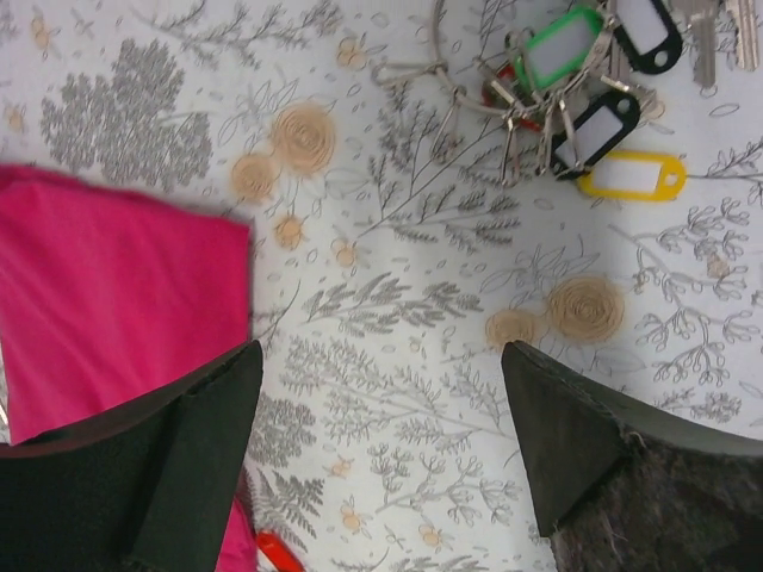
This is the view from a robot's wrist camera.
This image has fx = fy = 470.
In this picture, the magenta cloth seen at x=125, y=286 is left of the gripper or right? Use a full sentence.
Answer: Compared with the jaws, the magenta cloth seen at x=125, y=286 is off to the left.
I'd like the distance from the camera to the green tag seen at x=557, y=50. (in mm) Use a full sentence.
Answer: The green tag seen at x=557, y=50 has a depth from the camera of 214 millimetres.
To center the gripper on the green tag seen at x=557, y=50, go left or right? Use a full sentence.
Answer: To reach the green tag seen at x=557, y=50, the hand has to go right.
What's the horizontal offset of the yellow tag seen at x=628, y=175 from the tool tip in this view? (in mm) Use a full sentence.
Answer: The lateral move that lines the hand up with the yellow tag seen at x=628, y=175 is 119 millimetres right.
